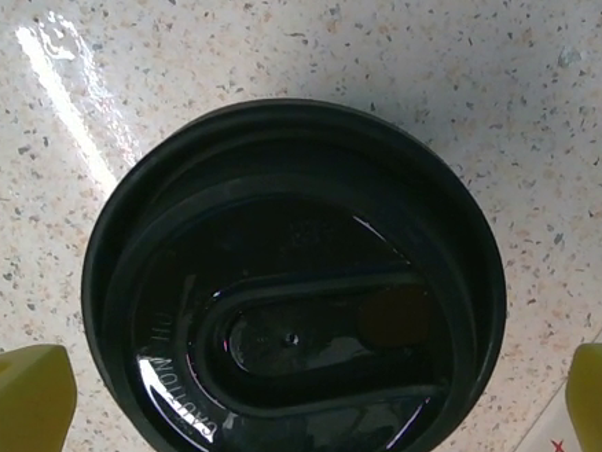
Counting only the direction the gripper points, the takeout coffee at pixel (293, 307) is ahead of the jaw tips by 1 cm.
